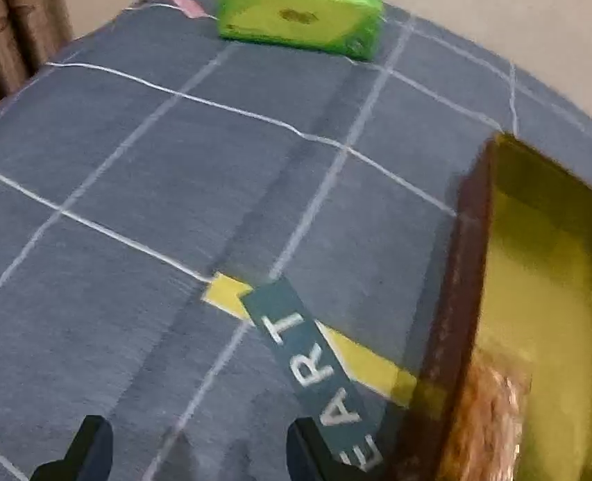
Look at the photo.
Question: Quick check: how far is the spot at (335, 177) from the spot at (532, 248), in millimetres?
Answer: 146 millimetres

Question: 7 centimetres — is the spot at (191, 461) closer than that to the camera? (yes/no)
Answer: no

